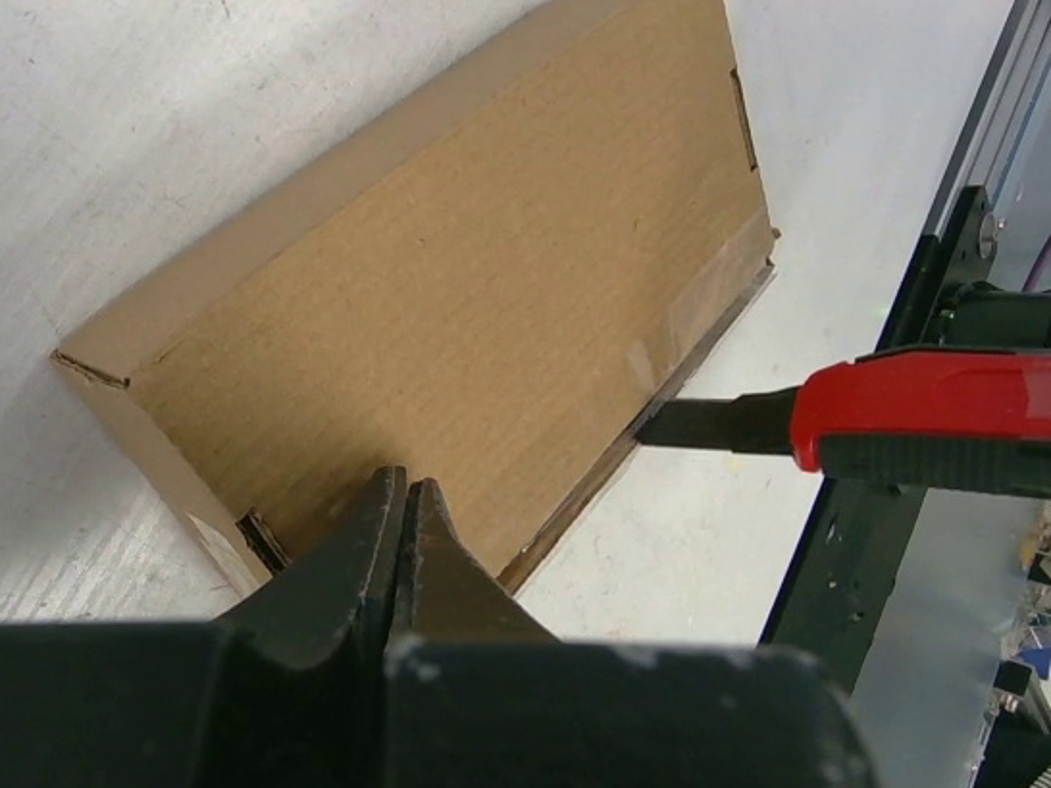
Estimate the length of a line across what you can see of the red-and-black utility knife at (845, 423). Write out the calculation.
Actual size ≈ 2.6 cm
Edges: (843, 478), (848, 363)
Size in pixels = √((848 − 843)² + (478 − 363)²) = 115 px
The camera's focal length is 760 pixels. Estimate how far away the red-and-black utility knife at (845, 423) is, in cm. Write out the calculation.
Distance = focal length × actual size / size in pixels = 760 × 2.6 / 115 = 17.2 cm
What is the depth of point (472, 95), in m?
0.164
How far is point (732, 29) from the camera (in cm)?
28.9
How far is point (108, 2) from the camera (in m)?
0.152
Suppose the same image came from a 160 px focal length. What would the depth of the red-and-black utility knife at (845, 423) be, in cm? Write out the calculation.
Distance = focal length × actual size / size in pixels = 160 × 2.6 / 115 = 3.6 cm
